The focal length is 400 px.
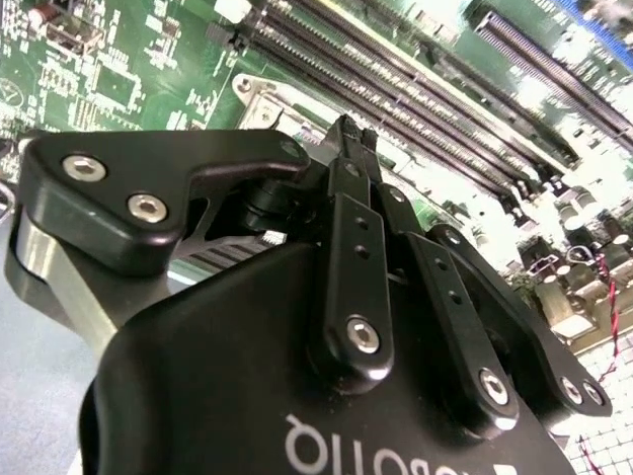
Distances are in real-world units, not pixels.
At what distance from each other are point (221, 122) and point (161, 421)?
14.2 cm

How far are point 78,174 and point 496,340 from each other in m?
0.107

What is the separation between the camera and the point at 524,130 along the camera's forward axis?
162 millimetres

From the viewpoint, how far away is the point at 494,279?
119 mm

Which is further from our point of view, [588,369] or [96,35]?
[588,369]

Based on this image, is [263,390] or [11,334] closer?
[263,390]

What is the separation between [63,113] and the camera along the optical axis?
0.173 metres

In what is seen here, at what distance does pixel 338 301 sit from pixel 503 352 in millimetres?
60

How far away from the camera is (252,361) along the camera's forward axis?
0.211 feet

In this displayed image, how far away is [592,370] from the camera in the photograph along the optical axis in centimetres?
20.3

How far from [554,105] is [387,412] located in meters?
0.147

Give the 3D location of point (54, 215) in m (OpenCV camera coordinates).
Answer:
(-0.047, -0.004, 0.071)

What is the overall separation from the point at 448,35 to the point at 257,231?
0.327ft

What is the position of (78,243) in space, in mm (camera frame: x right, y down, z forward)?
(-44, 1, 73)

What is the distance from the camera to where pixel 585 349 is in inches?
8.16

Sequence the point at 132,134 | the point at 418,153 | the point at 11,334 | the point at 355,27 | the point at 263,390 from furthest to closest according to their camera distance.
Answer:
the point at 11,334
the point at 418,153
the point at 355,27
the point at 132,134
the point at 263,390

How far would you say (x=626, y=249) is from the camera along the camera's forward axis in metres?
0.195

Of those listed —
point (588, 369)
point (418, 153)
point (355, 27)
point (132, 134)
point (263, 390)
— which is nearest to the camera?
point (263, 390)

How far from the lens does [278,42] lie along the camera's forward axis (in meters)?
0.145

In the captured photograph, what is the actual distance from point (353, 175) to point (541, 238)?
13.2 centimetres

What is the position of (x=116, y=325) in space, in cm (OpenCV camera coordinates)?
(-3.4, 1.5, 6.8)

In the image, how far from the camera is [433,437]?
0.070m

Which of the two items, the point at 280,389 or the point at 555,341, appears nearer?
the point at 280,389
